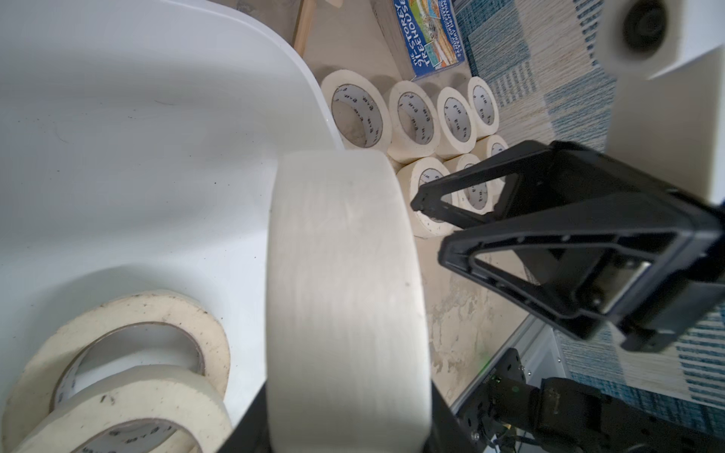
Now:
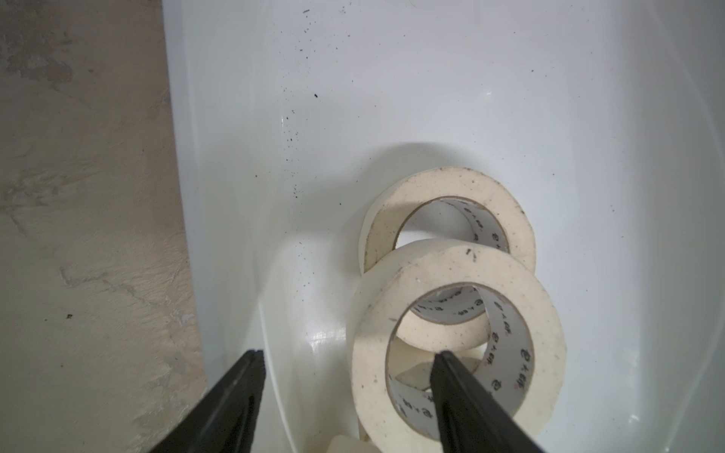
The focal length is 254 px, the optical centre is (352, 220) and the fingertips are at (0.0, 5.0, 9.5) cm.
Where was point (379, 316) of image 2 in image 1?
out of view
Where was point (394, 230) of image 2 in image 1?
[47, 392]
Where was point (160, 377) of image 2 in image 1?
out of view
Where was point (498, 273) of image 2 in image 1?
[145, 401]
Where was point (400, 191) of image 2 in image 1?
[47, 347]
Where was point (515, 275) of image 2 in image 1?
[165, 393]
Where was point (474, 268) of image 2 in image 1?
[114, 411]
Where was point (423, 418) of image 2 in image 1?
out of view
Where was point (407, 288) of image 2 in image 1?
out of view
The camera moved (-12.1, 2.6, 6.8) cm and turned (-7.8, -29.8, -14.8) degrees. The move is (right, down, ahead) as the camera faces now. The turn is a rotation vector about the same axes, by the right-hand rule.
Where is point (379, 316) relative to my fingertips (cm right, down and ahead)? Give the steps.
Match in image 1: out of view, so can't triangulate
Depth by eye ≈ 12.7 cm
Right of the camera ≈ 1.4 cm
Down from the camera ≈ 4.5 cm
From the fingertips = (right, down, depth) - fingertips = (1.4, 4.5, 12.7) - (0.0, 5.0, 9.5) = (1.4, -0.5, 3.2) cm
Would the fingertips close on that exact spot? no
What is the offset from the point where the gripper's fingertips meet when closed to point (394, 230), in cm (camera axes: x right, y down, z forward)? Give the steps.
Match in image 1: (47, 392)
Lens distortion: small
With the camera's turn undone = (47, 392) rotated by (7.8, 29.8, 14.8) degrees = (248, 261)
Disparity in x = 248 - 394 = -146 px
Pixels from centre = 248 - 352 = -104 px
Depth = (focal length × move right - pixels from centre × move ahead) / disparity = (254 × (-12.1) - (-104) × 6.8) / (-146) = (-3073.4 - (-707.2)) / (-146) = -2366.2 / (-146) = 16.2 cm
Right of the camera = (x - centre x) × depth / focal length = (394 - 352) × 16.2 / 254 = 2.7 cm
Down from the camera = (y - centre y) × depth / focal length = (230 - 220) × 16.2 / 254 = 0.6 cm
From the fingertips = (right, down, depth) - fingertips = (2.7, 0.6, 16.2) - (0.0, 5.0, 9.5) = (2.7, -4.4, 6.7) cm
Would the fingertips close on that exact spot? no
